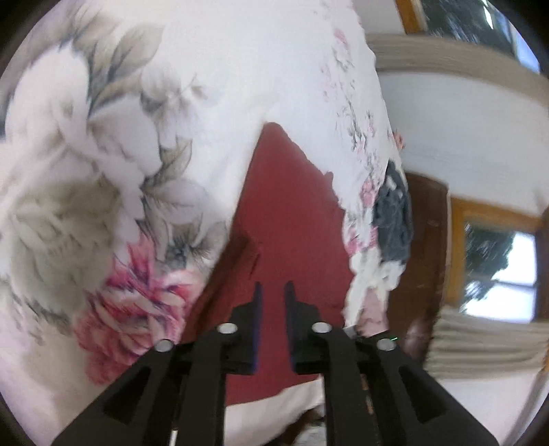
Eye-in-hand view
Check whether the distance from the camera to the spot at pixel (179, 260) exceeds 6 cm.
Yes.
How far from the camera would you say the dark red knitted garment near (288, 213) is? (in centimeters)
Around 24.9 cm.
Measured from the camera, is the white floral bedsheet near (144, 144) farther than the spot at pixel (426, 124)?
No.
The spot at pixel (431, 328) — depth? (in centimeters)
Around 104.8 cm.
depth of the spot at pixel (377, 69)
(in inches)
Around 43.8 in.
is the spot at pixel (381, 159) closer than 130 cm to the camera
Yes.
